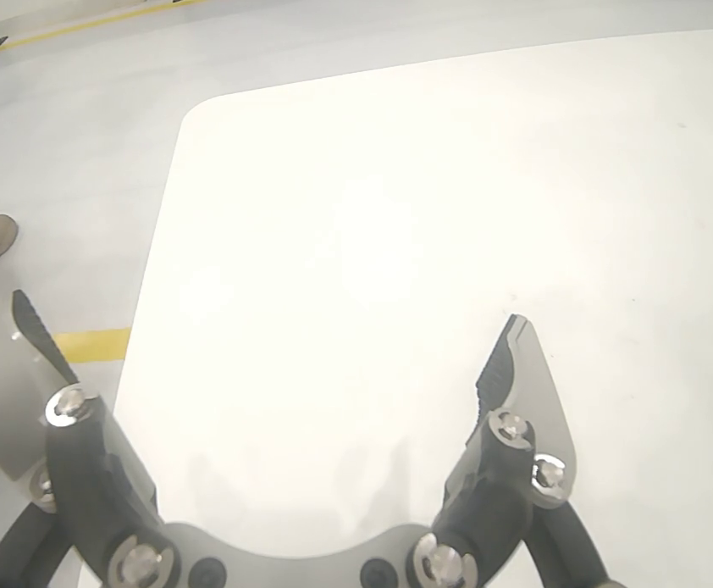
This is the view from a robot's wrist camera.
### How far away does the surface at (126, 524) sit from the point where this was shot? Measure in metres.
It's about 0.061 meters away.

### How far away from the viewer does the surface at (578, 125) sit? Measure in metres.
Its depth is about 0.432 meters.

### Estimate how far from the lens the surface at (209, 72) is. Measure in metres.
That's 1.976 meters.

